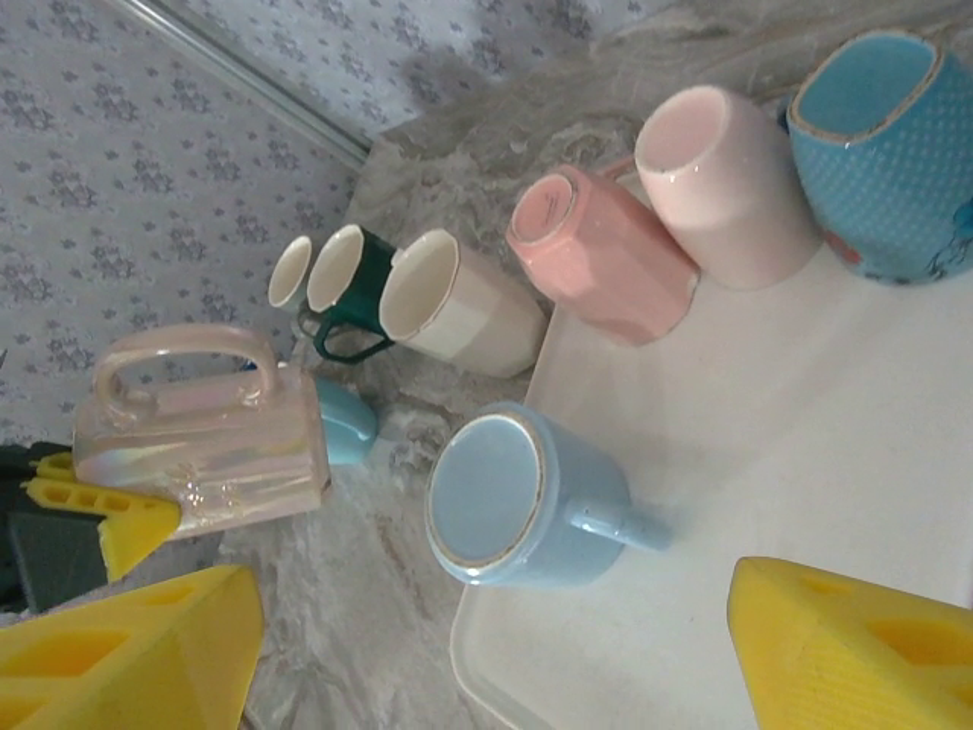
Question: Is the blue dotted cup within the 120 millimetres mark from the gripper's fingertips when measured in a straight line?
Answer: no

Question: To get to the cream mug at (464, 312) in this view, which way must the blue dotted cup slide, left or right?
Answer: left

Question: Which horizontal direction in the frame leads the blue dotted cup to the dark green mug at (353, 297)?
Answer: left

